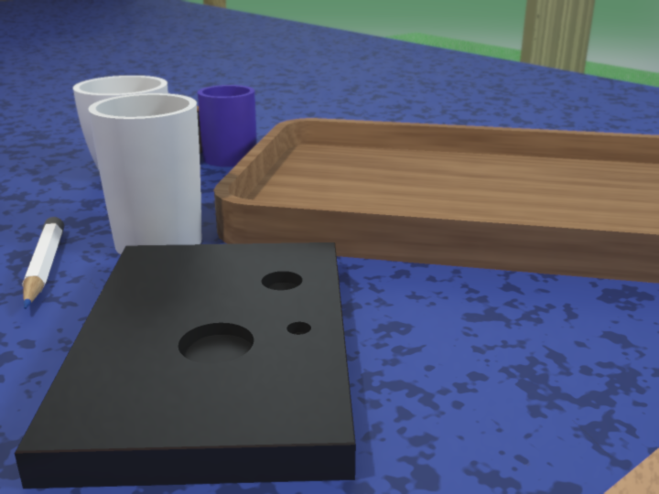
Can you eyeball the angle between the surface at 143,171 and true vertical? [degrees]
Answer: about 2°
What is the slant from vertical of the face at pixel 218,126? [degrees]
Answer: about 0°
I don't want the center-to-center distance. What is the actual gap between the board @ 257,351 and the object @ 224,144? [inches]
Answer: about 6 inches
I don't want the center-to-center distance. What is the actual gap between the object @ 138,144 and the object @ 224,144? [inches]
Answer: about 4 inches
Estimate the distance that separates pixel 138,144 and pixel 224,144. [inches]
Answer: about 6 inches
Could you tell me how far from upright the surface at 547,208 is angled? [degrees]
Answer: about 90°
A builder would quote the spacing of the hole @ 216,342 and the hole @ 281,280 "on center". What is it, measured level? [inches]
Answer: about 2 inches
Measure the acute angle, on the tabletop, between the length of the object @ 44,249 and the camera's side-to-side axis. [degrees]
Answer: about 78°
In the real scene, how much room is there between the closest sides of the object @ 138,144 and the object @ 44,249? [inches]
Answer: about 1 inch
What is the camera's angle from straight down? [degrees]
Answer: about 65°
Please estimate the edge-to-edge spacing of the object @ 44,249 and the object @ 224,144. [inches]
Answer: about 5 inches
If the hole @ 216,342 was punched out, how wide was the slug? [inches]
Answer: about 1 inch
